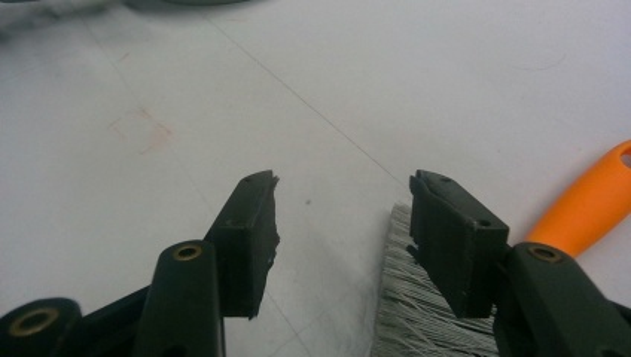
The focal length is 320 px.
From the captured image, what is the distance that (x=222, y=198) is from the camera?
185mm

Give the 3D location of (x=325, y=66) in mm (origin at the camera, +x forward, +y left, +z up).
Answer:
(248, -8, 86)

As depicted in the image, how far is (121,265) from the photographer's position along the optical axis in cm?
16.6

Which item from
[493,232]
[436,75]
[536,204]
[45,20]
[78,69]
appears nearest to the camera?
[493,232]

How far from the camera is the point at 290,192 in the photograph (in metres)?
0.185

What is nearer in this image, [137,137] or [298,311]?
[298,311]

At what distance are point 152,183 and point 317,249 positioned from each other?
109 millimetres

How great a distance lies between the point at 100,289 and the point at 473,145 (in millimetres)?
220

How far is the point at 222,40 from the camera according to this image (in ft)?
0.906

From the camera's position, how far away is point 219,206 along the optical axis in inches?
7.20

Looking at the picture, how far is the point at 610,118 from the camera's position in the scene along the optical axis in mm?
201

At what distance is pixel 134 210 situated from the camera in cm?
18.4

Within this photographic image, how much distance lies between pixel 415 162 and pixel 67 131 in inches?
9.29

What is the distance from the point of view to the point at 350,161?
0.639 feet

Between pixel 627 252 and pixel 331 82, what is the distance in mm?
192

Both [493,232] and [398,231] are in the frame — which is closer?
[493,232]

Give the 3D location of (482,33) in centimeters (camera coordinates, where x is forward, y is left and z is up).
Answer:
(26.0, -13.6, 11.7)

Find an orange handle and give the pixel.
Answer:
(588,201)
